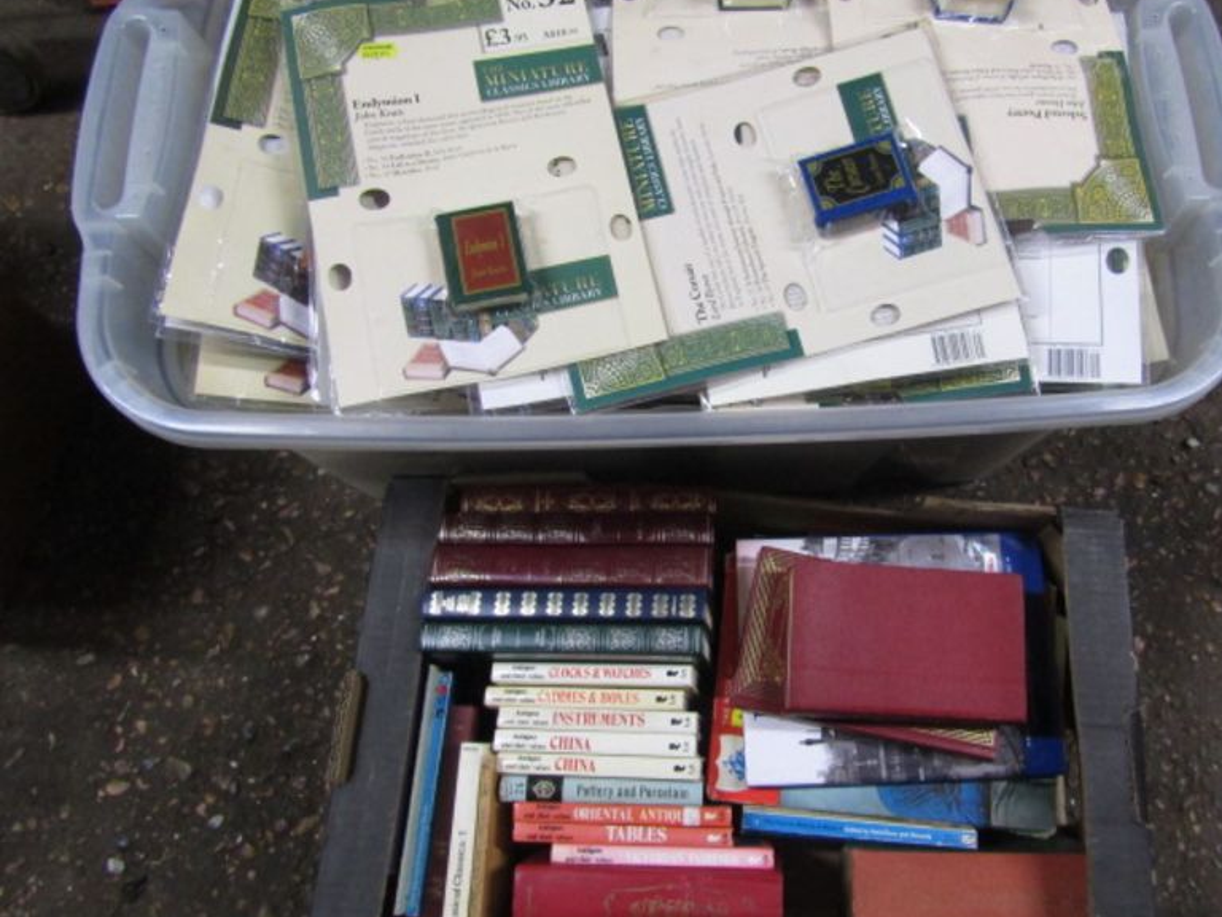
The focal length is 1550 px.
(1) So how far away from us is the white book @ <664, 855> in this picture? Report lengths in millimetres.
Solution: Estimated at 1094mm.
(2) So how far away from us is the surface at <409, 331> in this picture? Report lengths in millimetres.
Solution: Estimated at 1064mm.
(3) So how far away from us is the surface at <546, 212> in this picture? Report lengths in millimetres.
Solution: Estimated at 1093mm.
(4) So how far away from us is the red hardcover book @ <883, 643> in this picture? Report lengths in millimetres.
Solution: Estimated at 1099mm.
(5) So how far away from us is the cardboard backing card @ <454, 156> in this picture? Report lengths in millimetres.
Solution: Estimated at 1102mm.
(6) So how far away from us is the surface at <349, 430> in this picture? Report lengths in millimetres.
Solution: Estimated at 1054mm.
